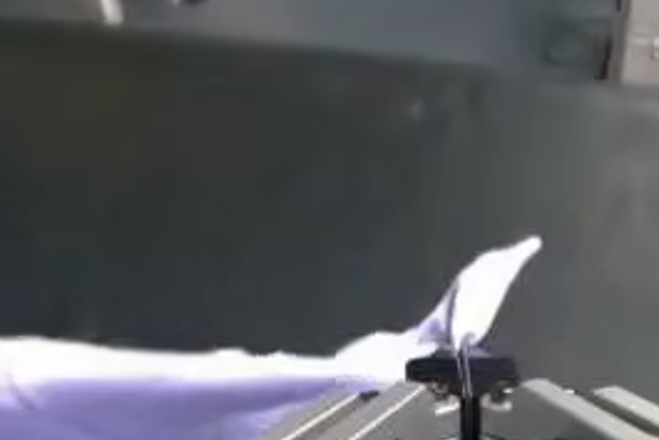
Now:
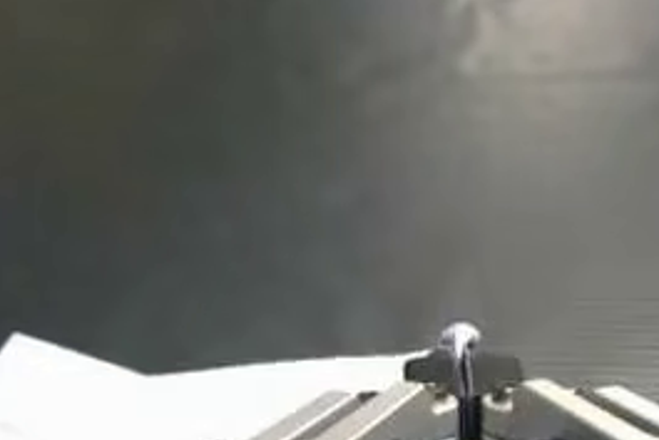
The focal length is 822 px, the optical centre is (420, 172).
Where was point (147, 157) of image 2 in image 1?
[305, 311]
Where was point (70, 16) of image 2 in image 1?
[256, 140]
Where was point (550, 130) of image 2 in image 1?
out of view
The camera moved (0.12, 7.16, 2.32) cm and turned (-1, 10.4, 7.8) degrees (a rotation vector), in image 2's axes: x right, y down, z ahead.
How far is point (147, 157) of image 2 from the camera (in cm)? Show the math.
Same point in image 1: (305, 311)
Lens distortion: small
With the camera's turn undone = (305, 311) rotated by (1, -10.4, -7.8) degrees = (168, 327)
Disparity in y = 327 - 157 = 170 px
Pixels from centre = 327 - 172 = 155 px
Depth = (focal length * move down - pixels from centre * move ahead) / disparity = (822 * 7.16 - 155 * 2.32) / 170 = (5885.52 - 359.6) / 170 = 5525.92 / 170 = 32.5 cm
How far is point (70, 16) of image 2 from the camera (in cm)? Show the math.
Same point in image 1: (256, 140)
Lens distortion: small
With the camera's turn undone = (256, 140) rotated by (1, -10.4, -7.8) degrees = (89, 158)
Disparity in y = 158 - 16 = 142 px
Pixels from centre = 158 - 172 = -14 px
Depth = (focal length * move down - pixels from centre * move ahead) / disparity = (822 * 7.16 - (-14) * 2.32) / 142 = (5885.52 - (-32.48)) / 142 = 5918 / 142 = 41.7 cm
